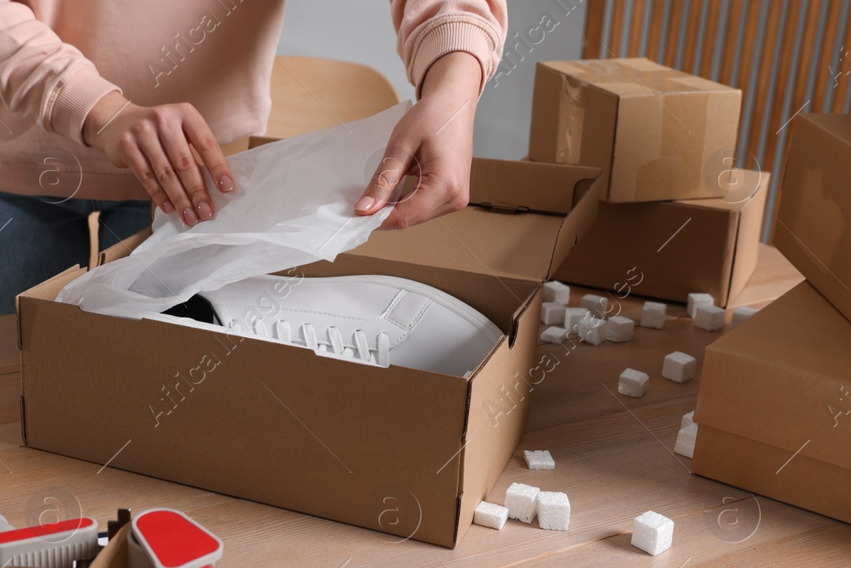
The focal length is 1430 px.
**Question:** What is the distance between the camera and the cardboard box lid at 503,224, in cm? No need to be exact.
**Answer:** 107 centimeters.

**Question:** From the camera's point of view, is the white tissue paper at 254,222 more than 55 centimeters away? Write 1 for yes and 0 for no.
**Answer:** 1

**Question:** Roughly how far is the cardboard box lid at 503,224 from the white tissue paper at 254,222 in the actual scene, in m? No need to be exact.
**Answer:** 0.28 meters.

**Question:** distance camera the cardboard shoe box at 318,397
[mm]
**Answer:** 807 millimeters.

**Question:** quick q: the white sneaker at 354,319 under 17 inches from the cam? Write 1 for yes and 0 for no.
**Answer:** 0

